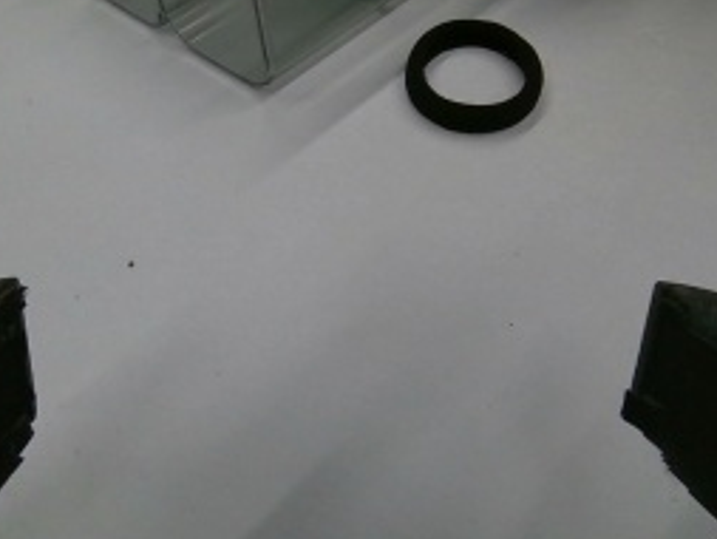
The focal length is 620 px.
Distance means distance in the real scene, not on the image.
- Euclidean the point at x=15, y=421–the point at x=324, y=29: 17 cm
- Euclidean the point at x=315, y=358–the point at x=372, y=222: 4 cm
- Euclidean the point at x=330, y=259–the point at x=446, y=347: 4 cm
